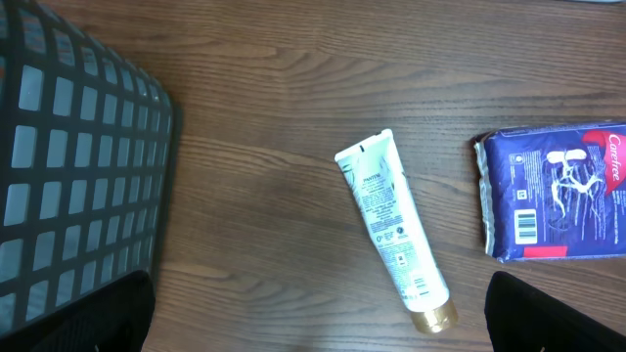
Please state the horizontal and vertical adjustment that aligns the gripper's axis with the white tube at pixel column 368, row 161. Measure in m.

Right 0.059 meters / down 0.066 meters

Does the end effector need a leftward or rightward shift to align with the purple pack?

Right

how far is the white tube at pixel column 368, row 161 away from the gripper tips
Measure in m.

0.264 meters

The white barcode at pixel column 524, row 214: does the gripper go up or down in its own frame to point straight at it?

Down

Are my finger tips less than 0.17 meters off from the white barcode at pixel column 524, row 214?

No

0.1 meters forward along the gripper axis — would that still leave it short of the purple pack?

Yes

